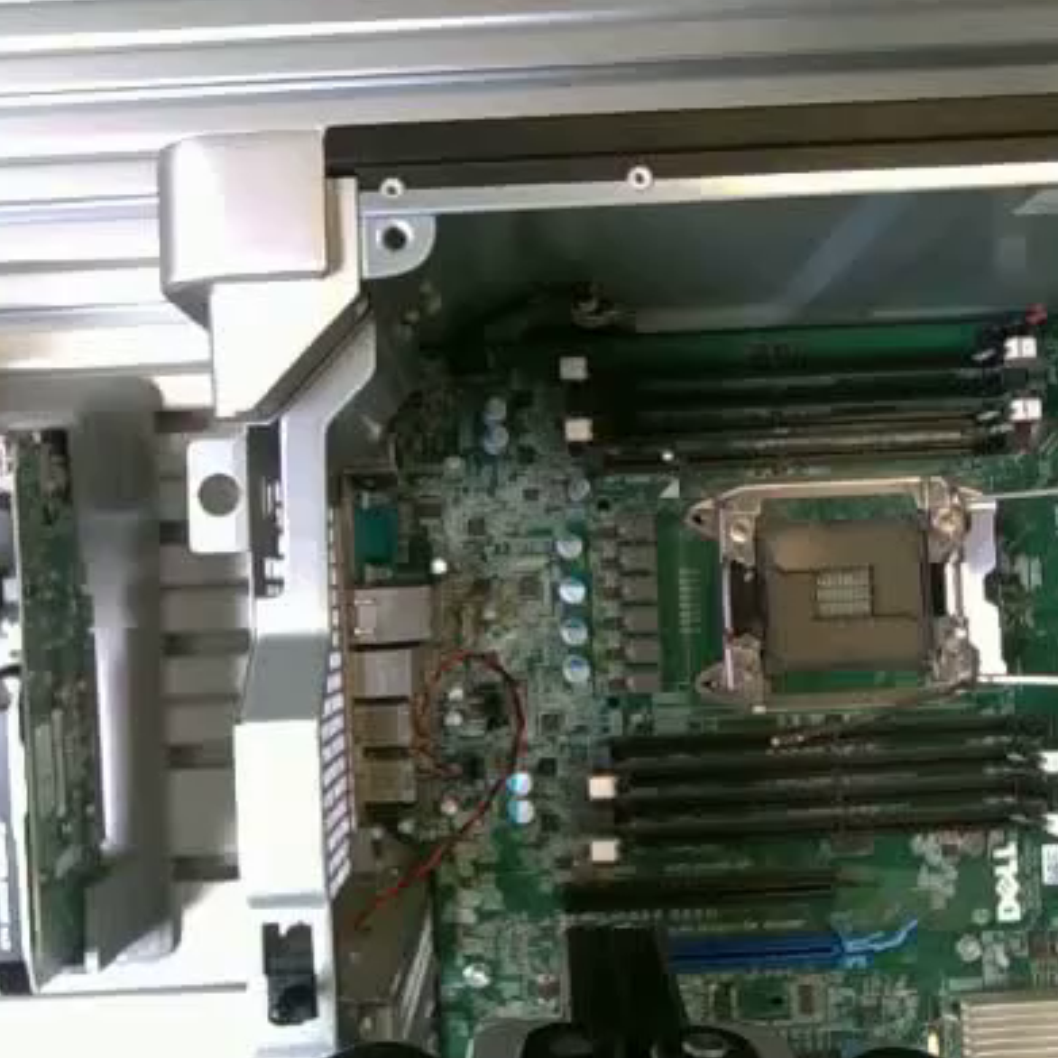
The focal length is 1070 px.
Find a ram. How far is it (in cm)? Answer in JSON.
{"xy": [60, 680], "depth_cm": 32.5}
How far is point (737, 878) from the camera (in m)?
0.356
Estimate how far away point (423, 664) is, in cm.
36.2
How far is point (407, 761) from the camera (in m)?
0.345
